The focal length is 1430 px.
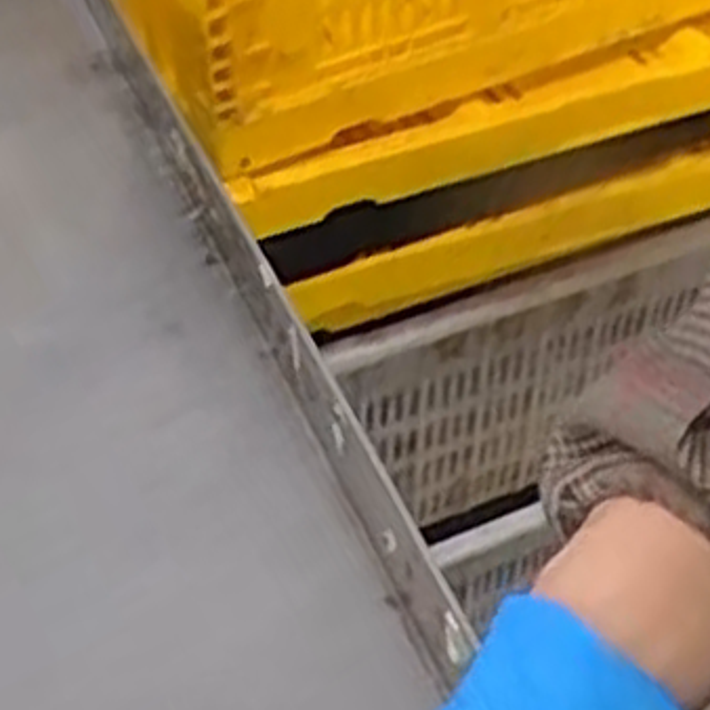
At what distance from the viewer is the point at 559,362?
1.219 metres

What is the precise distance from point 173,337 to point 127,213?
0.304ft

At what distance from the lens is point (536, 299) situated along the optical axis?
3.687ft

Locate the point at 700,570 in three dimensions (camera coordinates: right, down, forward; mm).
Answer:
(96, 60, 399)

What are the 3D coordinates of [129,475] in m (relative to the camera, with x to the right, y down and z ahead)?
(-0.093, 0.050, 0.592)

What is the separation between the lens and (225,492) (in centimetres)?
58.0

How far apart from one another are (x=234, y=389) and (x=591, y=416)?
0.241 meters

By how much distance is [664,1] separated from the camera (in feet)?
3.360

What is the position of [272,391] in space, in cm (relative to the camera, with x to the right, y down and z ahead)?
(-3.6, 1.6, 61.9)

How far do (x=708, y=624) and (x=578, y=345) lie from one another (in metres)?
0.830

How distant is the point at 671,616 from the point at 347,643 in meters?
0.155

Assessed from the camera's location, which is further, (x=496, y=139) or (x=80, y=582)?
(x=496, y=139)

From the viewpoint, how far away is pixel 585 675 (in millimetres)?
384

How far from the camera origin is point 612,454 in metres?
0.409

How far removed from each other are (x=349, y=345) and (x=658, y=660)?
67.3 cm

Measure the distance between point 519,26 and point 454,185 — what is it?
0.384 feet

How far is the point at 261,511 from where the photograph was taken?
57.1 cm

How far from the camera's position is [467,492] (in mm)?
1278

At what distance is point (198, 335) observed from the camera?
25.78 inches
